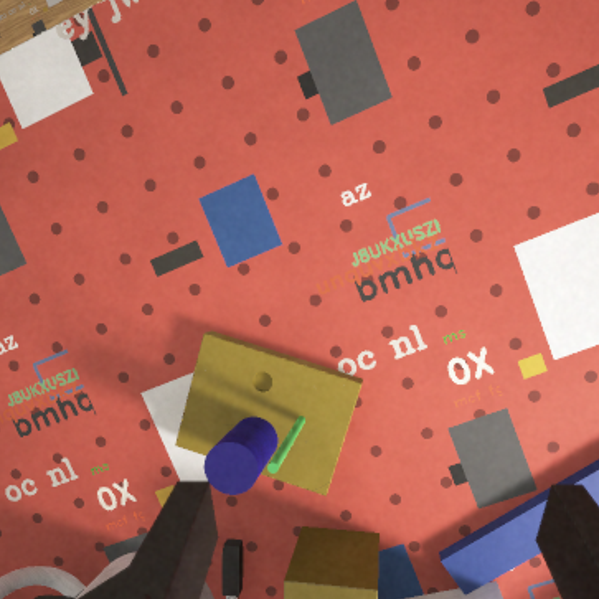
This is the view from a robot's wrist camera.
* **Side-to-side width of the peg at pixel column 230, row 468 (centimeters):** 2.6 centimeters
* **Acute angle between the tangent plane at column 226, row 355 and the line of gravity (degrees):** 90 deg
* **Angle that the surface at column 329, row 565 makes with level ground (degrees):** 90 deg
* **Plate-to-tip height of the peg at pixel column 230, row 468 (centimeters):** 3.9 centimeters
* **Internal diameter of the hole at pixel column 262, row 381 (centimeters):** 1.1 centimeters
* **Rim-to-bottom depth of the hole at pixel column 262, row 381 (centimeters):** 0.4 centimeters
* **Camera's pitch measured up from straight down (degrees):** 11 deg
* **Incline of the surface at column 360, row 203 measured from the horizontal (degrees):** 0 deg
